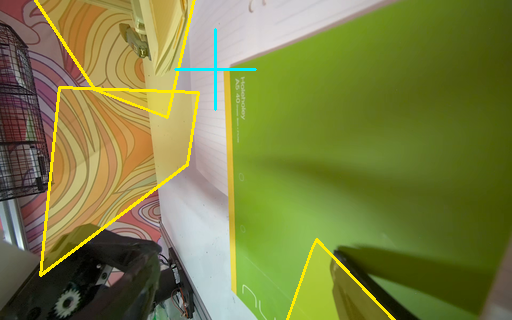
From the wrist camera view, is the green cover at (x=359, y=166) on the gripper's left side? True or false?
false

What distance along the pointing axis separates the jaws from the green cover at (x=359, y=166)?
11 mm

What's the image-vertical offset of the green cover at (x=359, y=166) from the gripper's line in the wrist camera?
48 mm up

